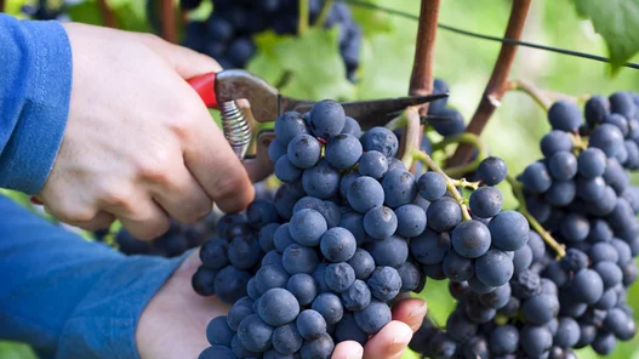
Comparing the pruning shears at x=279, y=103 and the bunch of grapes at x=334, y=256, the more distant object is the pruning shears.
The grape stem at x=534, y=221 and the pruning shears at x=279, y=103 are 6 inches apart.
